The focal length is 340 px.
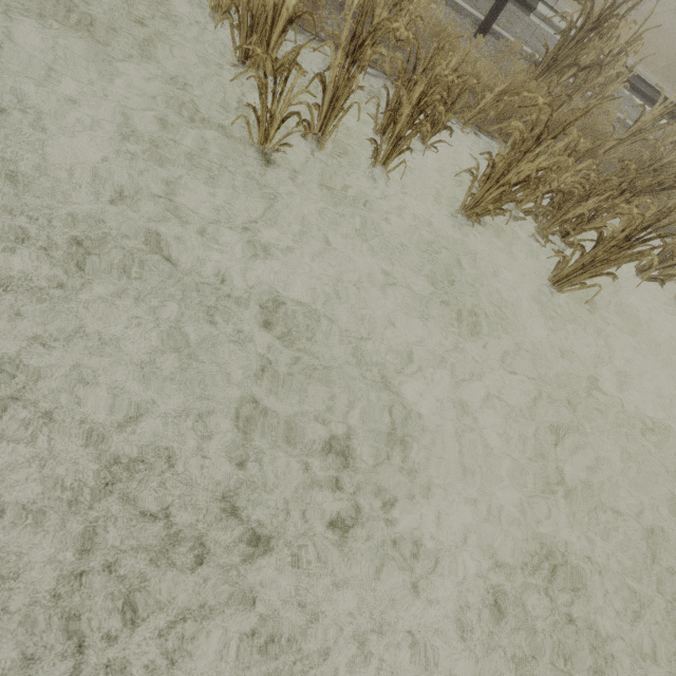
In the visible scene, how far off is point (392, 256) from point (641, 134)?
5800 millimetres

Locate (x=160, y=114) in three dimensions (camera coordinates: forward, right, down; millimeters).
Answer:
(3658, -1926, -2418)

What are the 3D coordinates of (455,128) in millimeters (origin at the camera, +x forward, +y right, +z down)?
(5816, 2027, -3608)

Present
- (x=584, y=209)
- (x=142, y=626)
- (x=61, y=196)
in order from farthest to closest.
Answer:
(x=584, y=209) > (x=61, y=196) > (x=142, y=626)

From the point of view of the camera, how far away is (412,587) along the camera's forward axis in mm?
2797

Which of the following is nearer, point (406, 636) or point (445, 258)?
point (406, 636)

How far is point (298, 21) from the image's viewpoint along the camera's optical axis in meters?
4.84

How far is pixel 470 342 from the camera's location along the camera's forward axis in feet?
14.0

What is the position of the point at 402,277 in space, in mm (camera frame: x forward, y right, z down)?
(4227, 812, -759)

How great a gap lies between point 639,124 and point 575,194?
10.4ft

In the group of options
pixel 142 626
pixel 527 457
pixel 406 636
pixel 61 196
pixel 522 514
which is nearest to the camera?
pixel 142 626

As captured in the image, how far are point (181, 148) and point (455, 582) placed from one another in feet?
16.4

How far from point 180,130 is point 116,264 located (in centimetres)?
185

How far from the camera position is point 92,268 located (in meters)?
2.76

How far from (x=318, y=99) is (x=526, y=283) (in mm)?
4191

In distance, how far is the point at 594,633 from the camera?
10.8 feet

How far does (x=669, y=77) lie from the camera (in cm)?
1617

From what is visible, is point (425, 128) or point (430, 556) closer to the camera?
point (430, 556)

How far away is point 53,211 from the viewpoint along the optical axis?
280 cm

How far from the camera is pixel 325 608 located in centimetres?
249

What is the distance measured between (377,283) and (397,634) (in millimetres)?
3249

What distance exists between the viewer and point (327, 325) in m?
3.48

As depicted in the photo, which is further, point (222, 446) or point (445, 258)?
point (445, 258)
